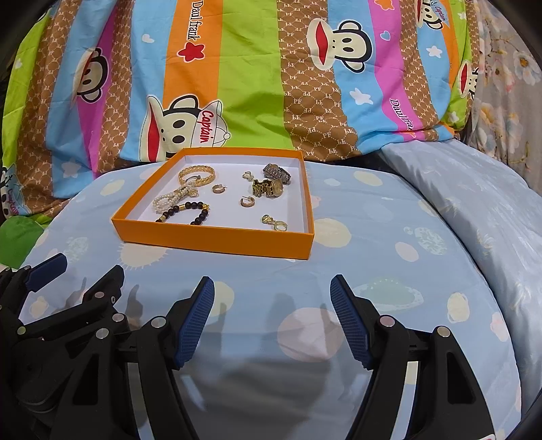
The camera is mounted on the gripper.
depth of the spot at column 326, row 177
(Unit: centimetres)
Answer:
31.5 centimetres.
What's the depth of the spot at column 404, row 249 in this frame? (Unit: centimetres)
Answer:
19.7 centimetres.
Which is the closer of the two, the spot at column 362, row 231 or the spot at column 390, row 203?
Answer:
The spot at column 362, row 231.
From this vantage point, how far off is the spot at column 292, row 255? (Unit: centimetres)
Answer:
18.4 centimetres.
